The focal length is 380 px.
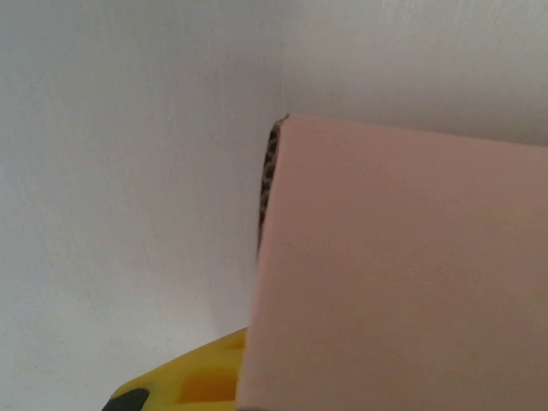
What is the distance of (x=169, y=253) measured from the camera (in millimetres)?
111

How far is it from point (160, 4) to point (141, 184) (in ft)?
0.145

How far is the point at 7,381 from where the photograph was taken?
211mm

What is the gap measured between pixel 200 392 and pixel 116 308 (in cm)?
7.8

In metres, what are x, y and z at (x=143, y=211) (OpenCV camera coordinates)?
(-0.036, 0.002, 0.103)

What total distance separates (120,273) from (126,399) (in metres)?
0.068

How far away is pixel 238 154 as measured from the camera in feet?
0.280

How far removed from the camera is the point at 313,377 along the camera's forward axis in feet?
0.172

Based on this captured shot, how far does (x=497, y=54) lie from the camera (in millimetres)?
62

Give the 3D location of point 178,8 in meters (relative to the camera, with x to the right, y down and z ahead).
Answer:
(-0.018, -0.036, 0.069)

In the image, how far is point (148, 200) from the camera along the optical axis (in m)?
0.100

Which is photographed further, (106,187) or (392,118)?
(106,187)

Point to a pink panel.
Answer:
[411,284]

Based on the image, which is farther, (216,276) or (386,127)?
(216,276)

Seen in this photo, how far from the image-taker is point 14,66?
0.279ft

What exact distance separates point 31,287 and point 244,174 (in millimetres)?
109

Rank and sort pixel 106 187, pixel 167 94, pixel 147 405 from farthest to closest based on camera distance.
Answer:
pixel 106 187
pixel 167 94
pixel 147 405

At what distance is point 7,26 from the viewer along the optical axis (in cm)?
8.0
